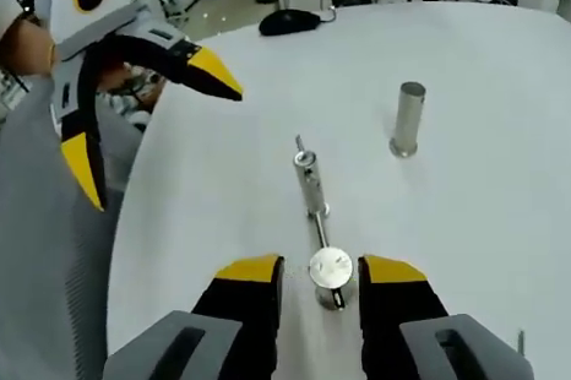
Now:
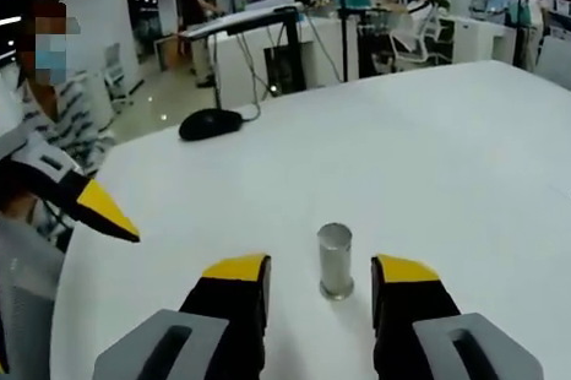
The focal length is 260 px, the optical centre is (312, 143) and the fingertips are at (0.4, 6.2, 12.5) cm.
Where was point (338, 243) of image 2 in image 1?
[414, 93]
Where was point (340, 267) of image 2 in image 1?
[412, 119]
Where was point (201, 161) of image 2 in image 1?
[280, 53]
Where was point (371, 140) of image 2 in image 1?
[437, 49]
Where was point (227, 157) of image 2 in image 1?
[306, 48]
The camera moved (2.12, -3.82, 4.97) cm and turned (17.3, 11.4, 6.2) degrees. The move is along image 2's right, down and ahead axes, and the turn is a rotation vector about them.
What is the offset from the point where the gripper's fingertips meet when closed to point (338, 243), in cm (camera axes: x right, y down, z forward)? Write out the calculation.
Same point in image 1: (414, 93)
Lens distortion: too large to triangulate
Depth by eye ≈ 13.2 cm
Right of the camera ≈ 1.4 cm
Down from the camera ≈ 5.3 cm
Offset = (right, down, depth) − fingertips = (1.4, 5.3, 13.2) − (0.4, 6.2, 12.5) = (1.0, -0.9, 0.7) cm
Would the fingertips close on that exact spot? maybe
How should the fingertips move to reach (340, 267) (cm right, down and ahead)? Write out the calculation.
Same point in image 1: (412, 119)
Lens distortion: too large to triangulate
Depth by eye ≈ 14.0 cm
Right of the camera ≈ 1.6 cm
Down from the camera ≈ 7.3 cm
Offset = (right, down, depth) − fingertips = (1.6, 7.3, 14.0) − (0.4, 6.2, 12.5) = (1.2, 1.1, 1.5) cm
Would the fingertips close on that exact spot? maybe
